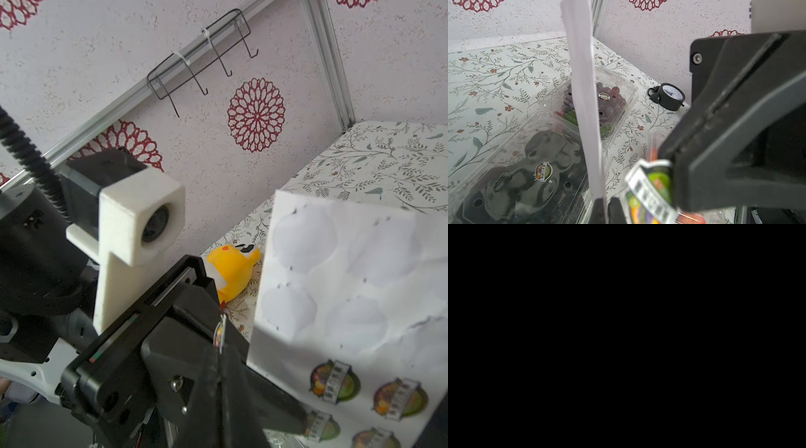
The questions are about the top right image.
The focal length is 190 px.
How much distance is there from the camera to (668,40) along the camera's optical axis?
2.336 feet

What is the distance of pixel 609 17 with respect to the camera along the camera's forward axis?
2.634ft

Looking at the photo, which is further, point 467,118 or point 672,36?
point 672,36

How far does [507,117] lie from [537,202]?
0.22m

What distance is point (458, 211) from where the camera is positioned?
19.5 centimetres

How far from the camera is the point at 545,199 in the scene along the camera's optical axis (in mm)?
221

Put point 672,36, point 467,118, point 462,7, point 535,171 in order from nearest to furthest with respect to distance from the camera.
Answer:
point 535,171 < point 467,118 < point 462,7 < point 672,36

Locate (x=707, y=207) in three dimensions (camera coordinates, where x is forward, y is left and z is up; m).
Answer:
(0.068, -0.026, -0.029)

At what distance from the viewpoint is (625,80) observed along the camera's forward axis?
588mm

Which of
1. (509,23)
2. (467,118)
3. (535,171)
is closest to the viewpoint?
(535,171)

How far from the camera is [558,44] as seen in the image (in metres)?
0.64

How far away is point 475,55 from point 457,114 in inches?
7.88

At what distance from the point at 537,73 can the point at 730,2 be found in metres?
0.59

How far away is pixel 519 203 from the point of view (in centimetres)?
21.4

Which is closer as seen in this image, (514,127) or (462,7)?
(514,127)

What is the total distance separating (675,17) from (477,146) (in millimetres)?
665

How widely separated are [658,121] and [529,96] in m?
0.34

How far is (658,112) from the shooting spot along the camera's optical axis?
1.882 feet

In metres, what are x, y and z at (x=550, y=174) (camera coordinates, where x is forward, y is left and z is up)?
(0.239, 0.097, -0.073)

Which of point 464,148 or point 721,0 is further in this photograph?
point 721,0

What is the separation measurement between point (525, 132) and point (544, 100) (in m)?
0.10

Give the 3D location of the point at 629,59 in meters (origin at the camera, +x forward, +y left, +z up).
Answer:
(0.822, -0.007, 0.218)

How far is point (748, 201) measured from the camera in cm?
7.2
